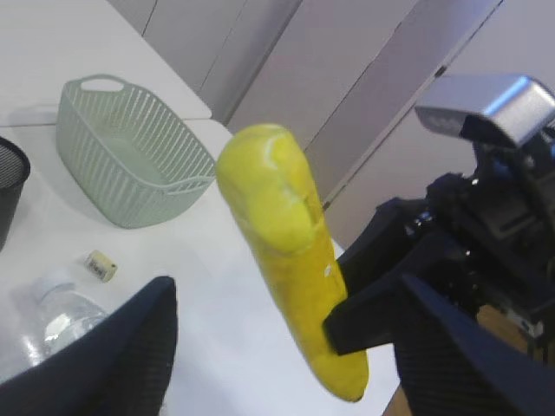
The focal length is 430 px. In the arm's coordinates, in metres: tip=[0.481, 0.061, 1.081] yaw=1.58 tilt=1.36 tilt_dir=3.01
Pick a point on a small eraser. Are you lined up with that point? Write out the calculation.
Small eraser: pixel (101, 266)
Spot straight below the gripper: below the picture
Gap right in the picture ≈ -0.031 m
Gap up in the picture ≈ 0.258 m
Picture right, in the arm's axes = (cos(yaw), sin(yaw)) = (cos(1.58), sin(1.58)) = (-0.009, 1.000)
Picture up, in the arm's axes = (-sin(yaw), cos(yaw)) = (-1.000, -0.009)
Move = gap right · picture right + gap up · picture up = -0.031 · (-0.009, 1.000) + 0.258 · (-1.000, -0.009) = (-0.258, -0.033) m
New position = tip + move = (0.481, 0.061) + (-0.258, -0.033) = (0.223, 0.028) m
Distance to move = √((-0.258)² + (-0.033)²) = 0.260 m
Lined up (within 0.02 m)? 0.260 ≥ 0.02, so no
